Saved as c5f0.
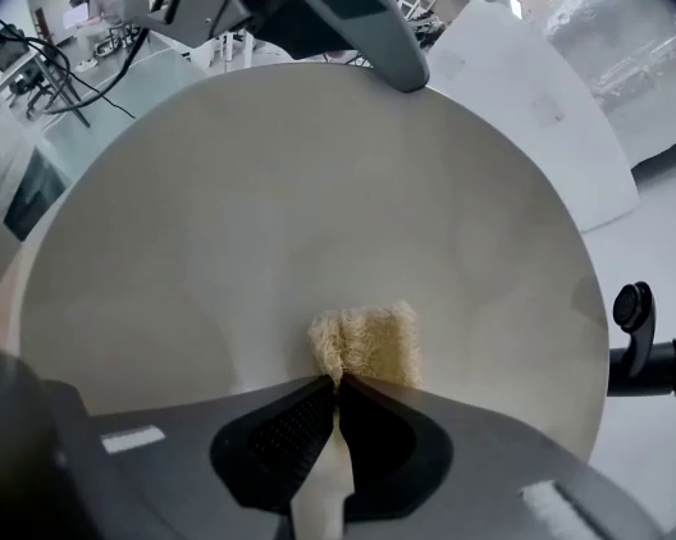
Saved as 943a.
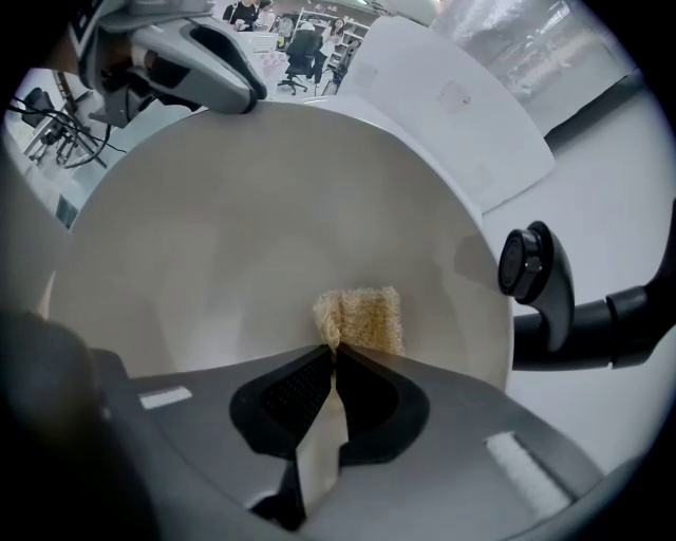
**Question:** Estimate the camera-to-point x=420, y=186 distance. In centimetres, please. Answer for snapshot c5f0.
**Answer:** Estimated at 11.7 cm.

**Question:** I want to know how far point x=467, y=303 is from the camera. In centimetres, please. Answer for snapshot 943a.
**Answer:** Maybe 8.5 cm.

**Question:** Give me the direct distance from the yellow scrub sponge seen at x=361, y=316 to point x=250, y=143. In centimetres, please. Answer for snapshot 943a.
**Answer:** My estimate is 16.6 cm.

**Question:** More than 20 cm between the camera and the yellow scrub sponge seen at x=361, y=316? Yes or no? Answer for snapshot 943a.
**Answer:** No

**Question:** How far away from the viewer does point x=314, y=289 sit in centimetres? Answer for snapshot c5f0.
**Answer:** Estimated at 11.1 cm.

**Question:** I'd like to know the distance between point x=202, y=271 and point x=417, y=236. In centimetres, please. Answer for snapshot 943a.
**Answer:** approx 15.5 cm

